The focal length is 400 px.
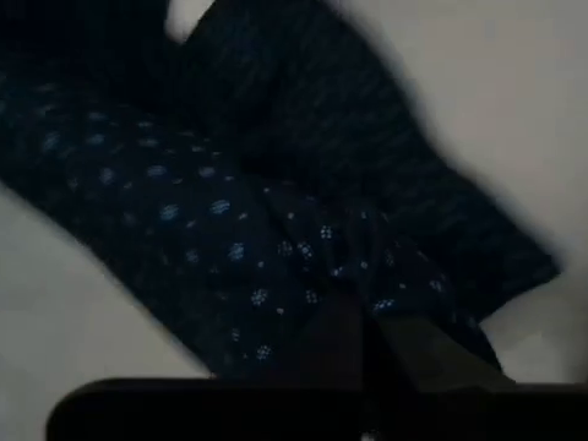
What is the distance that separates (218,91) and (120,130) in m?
0.08

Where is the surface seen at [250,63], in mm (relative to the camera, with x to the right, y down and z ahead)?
(-28, -104, 264)

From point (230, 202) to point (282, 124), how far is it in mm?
90

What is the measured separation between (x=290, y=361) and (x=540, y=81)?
230 millimetres

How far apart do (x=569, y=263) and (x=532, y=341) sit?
4.7 cm

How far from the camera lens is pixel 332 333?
70mm

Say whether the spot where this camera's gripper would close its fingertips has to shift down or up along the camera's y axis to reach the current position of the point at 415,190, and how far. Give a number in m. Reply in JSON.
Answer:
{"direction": "up", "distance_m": 0.037}

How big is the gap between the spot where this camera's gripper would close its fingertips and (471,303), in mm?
137

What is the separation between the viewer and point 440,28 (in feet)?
0.79

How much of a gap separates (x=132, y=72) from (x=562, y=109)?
0.931ft

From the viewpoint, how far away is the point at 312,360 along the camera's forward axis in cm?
6.1

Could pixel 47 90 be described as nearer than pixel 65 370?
Yes

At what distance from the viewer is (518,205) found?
8.50 inches

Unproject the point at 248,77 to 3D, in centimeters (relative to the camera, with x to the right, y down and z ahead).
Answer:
(-3.0, -9.4, 26.4)

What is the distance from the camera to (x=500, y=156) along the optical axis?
221 millimetres

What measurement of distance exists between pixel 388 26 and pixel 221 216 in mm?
169

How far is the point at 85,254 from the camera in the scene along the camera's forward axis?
14.24 inches

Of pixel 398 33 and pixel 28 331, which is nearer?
pixel 398 33

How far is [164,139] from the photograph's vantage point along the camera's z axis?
226mm

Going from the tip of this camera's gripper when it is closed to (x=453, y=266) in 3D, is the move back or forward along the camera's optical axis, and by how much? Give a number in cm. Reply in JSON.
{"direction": "forward", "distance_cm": 10.9}

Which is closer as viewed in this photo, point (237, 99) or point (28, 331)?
point (237, 99)

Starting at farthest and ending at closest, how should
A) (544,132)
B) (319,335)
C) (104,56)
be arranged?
(104,56), (544,132), (319,335)

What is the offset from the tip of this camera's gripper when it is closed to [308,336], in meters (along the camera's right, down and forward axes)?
(-0.016, 0.001, -0.038)

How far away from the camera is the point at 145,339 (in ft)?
1.07

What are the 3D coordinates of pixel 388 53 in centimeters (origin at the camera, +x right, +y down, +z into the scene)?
(6.2, -10.8, 25.3)

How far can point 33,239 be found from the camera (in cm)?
39.4

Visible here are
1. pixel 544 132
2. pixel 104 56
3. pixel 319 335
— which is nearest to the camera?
pixel 319 335
